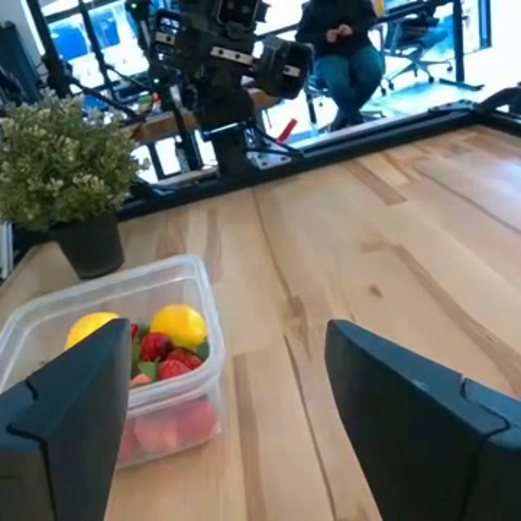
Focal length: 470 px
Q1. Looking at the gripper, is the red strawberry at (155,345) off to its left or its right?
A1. left

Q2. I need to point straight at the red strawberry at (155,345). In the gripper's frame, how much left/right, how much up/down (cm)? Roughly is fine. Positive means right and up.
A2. [-4, -13]

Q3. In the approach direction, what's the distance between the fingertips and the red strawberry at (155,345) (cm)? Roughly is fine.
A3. 21

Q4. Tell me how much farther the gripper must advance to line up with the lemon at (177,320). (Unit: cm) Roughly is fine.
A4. 23

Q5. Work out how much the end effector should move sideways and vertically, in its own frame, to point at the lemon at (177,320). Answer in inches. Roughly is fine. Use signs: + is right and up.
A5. [-1, -5]

